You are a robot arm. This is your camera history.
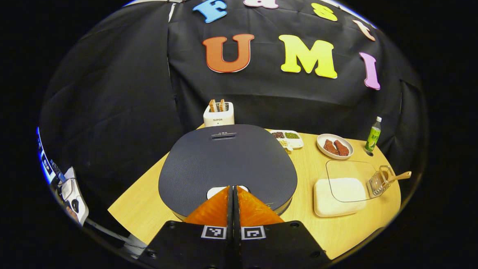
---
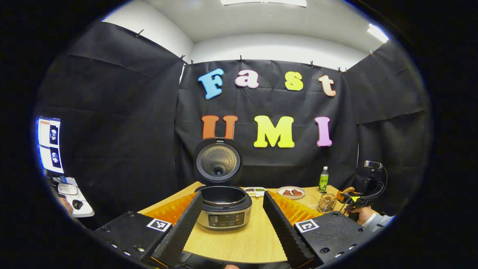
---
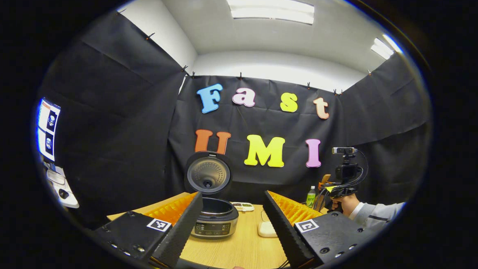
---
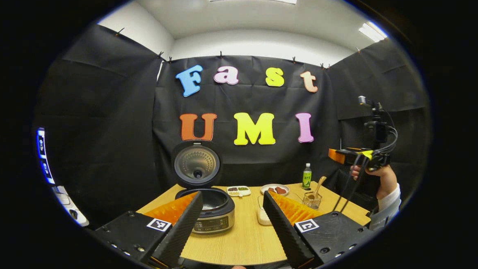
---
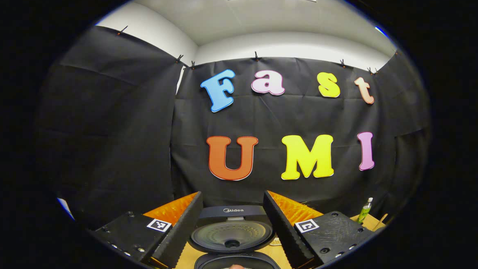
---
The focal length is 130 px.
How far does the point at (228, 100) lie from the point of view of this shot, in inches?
33.0 inches
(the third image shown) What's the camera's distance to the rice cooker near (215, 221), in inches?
13.2 inches
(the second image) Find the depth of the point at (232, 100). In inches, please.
43.9 inches
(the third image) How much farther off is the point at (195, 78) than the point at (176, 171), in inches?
10.3 inches
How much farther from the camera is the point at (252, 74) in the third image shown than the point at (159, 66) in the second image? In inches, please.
23.2 inches
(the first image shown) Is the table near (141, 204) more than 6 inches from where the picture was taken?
yes
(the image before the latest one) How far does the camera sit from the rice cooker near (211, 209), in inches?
14.1 inches
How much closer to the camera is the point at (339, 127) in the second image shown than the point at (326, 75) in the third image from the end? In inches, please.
17.2 inches
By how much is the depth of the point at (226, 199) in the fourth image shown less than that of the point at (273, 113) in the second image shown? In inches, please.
23.1 inches
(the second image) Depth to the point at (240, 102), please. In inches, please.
43.5 inches
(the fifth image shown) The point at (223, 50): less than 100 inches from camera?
yes
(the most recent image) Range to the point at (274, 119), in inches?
29.7 inches
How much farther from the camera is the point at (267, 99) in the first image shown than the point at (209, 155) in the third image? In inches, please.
5.2 inches
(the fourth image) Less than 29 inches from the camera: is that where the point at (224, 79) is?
no
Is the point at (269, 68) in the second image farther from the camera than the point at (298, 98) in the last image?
yes
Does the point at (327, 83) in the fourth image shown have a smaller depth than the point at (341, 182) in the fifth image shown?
no
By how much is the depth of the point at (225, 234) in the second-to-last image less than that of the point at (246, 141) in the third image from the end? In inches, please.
28.8 inches
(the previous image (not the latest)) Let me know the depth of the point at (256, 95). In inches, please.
41.6 inches
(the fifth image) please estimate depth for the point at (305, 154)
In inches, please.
26.2 inches
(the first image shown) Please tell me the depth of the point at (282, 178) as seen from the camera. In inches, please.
6.4 inches
